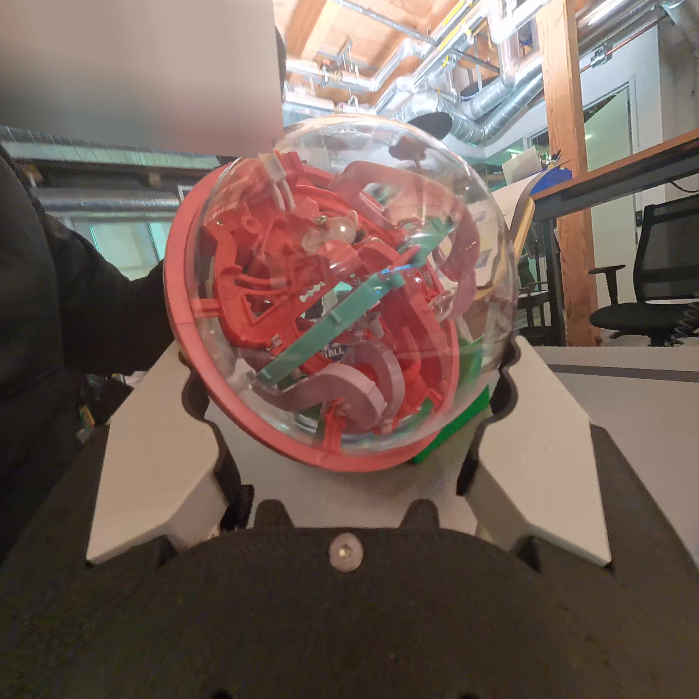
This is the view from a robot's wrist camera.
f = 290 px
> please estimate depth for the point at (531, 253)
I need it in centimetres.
It's 248.7 cm away.
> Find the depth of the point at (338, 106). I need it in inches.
Somewhere near 118.0 in.
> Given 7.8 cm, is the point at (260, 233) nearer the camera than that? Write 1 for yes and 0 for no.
0
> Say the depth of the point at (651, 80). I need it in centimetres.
Looks like 265.7 cm.
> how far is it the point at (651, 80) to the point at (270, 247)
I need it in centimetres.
Somewhere around 446.2 cm.
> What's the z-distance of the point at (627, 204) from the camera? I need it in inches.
That's 118.9 in.
